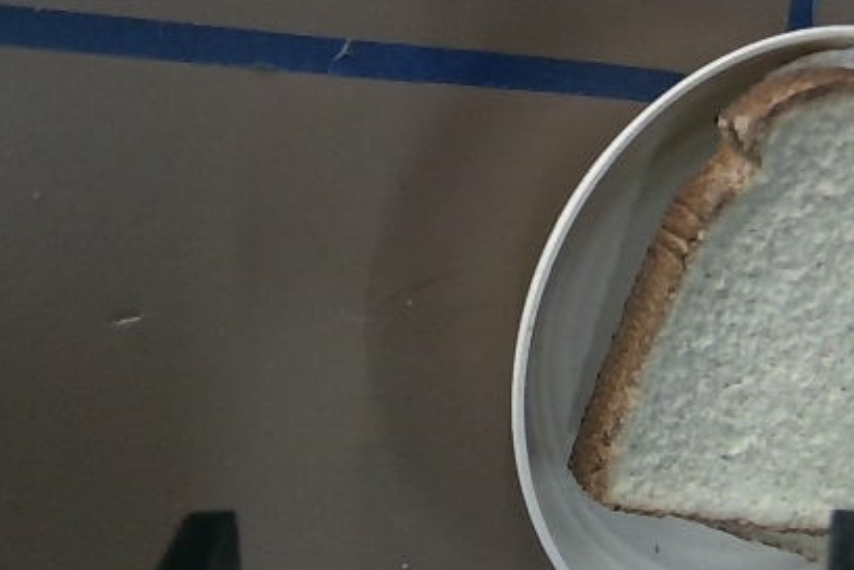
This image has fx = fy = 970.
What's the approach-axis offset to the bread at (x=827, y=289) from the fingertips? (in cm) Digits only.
10.7

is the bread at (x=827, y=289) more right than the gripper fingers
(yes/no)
yes

